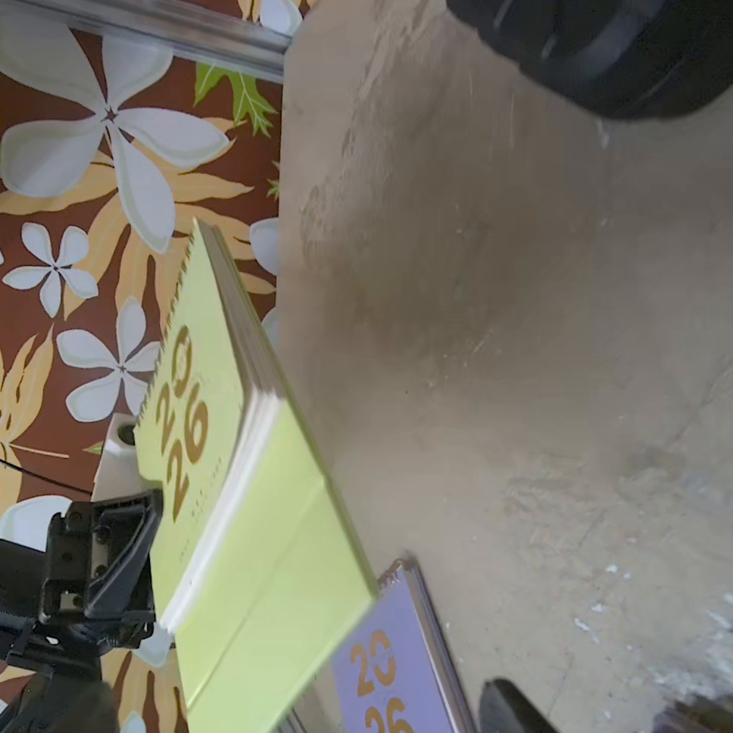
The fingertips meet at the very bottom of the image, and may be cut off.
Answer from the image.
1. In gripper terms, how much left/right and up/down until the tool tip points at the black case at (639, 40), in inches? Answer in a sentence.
The offset is 4.1 inches to the right and 4.5 inches up.
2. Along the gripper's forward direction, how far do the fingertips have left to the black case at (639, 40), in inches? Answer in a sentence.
I'd say 4.9 inches.
